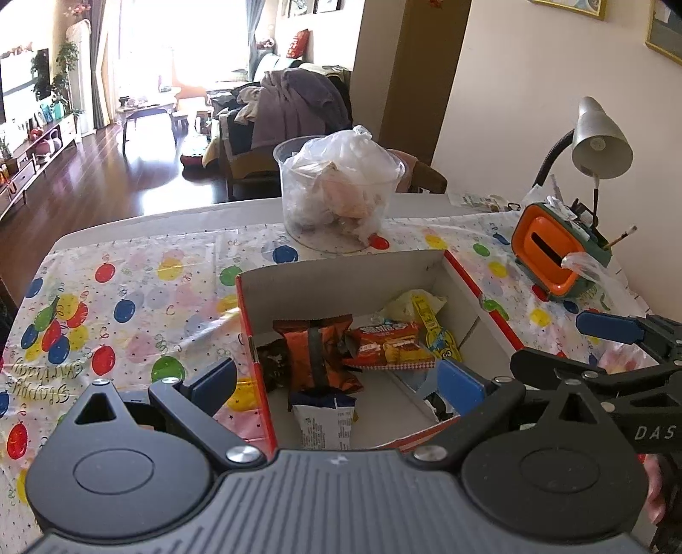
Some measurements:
In terms of depth, which comes first from the camera: the red-sided cardboard box at (341,277) or the orange-green desk organiser at (554,255)? Answer in JSON. -> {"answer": "red-sided cardboard box"}
In terms of depth, which comes first from the camera: the orange-brown pack at (317,351) or the yellow cartoon pack at (434,328)? Answer in JSON. -> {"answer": "orange-brown pack"}
In terms of depth, which comes first from the camera: the white-blue pack at (325,421) or the red biscuit pack at (390,343)? Answer in JSON. -> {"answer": "white-blue pack"}
